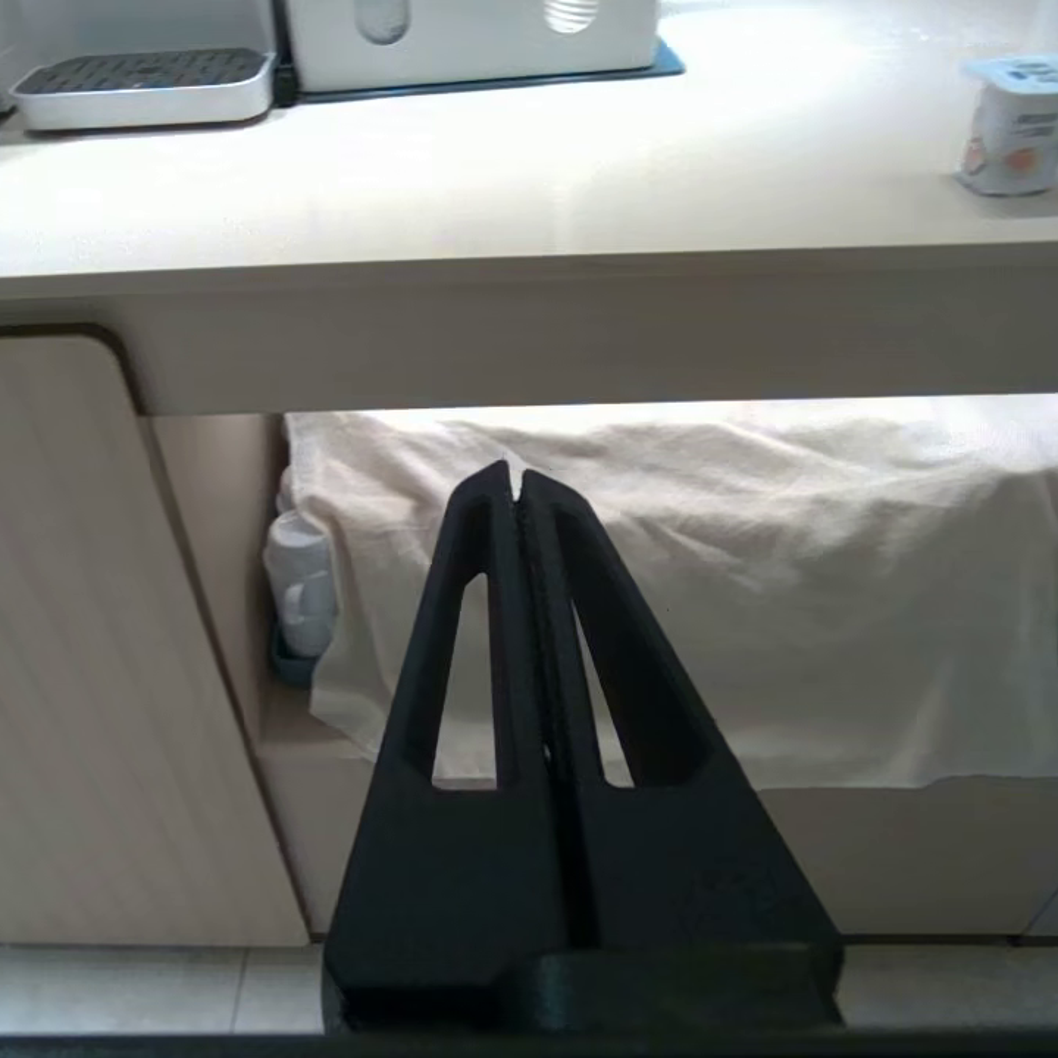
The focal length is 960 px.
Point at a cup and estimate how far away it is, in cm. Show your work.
Location: (1021, 124)
Endpoints: (1031, 194), (1043, 55)
Apparent span = sqrt((1043 - 1031)^2 + (194 - 55)^2) = 140 px
Physical span: about 7.5 cm
Depth = focal length * physical span / apparent span = 960 * 7.5 / 140 = 51.4 cm
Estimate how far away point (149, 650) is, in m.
0.758
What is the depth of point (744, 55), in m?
0.768
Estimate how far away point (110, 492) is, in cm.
64.3
